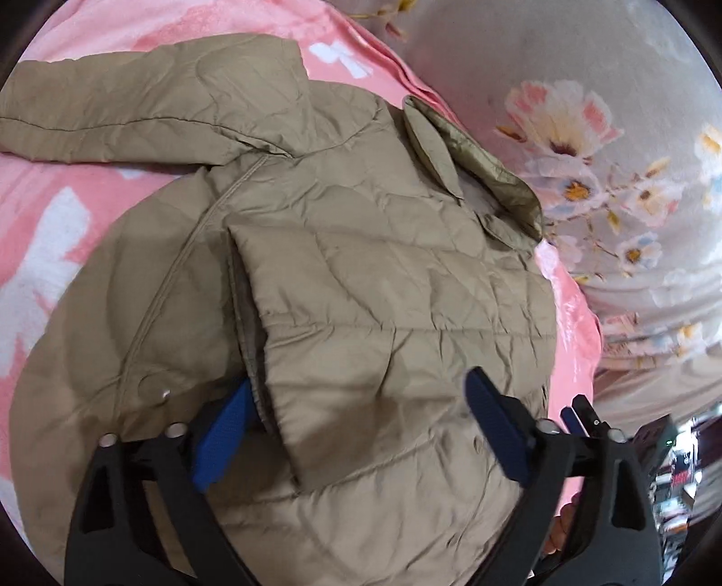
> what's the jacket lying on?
The jacket is lying on pink fabric with a white pattern.
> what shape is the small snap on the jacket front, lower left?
round
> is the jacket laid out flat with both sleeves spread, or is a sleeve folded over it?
a sleeve is folded over it
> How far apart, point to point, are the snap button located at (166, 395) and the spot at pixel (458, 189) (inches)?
13.2 inches
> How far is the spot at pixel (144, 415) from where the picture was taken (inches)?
3.1 inches
